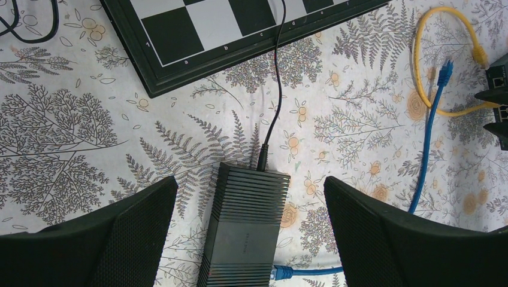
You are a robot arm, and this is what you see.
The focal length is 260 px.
The chessboard near x=187, y=38 appears at a camera distance of 0.197 metres.
The lateral correction needed for the chessboard near x=187, y=38 is to the left.
